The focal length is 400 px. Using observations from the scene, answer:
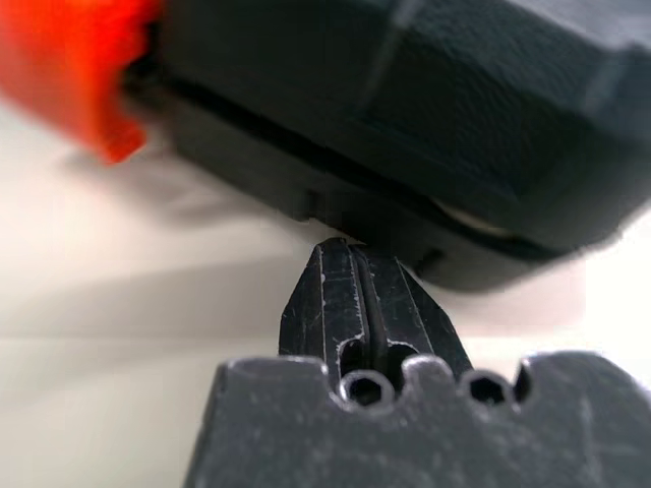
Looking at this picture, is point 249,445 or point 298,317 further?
point 298,317

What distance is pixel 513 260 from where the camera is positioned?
0.244 feet

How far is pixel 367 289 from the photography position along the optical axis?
0.068m

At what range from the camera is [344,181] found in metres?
0.073

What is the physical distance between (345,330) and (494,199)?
1.24 inches

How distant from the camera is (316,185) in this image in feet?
0.253

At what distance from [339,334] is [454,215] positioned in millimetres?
32

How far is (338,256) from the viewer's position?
0.240 ft

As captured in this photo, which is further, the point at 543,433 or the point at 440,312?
the point at 440,312

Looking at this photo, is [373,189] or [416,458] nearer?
[416,458]

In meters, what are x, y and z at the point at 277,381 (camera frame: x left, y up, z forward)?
(0.006, -0.018, 0.051)

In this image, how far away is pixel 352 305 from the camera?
6.4 centimetres

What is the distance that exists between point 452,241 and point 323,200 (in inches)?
1.01

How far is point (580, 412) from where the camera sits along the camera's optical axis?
4.7 cm

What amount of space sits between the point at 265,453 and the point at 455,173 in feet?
0.156

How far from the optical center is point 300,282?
71mm

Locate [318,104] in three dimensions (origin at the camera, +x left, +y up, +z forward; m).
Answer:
(0.001, 0.021, 0.063)

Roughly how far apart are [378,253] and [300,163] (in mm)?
23

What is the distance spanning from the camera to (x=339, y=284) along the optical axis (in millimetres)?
68

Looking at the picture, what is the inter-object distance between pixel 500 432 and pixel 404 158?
4.0 centimetres

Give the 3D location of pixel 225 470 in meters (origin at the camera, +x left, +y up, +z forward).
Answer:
(0.010, -0.024, 0.041)
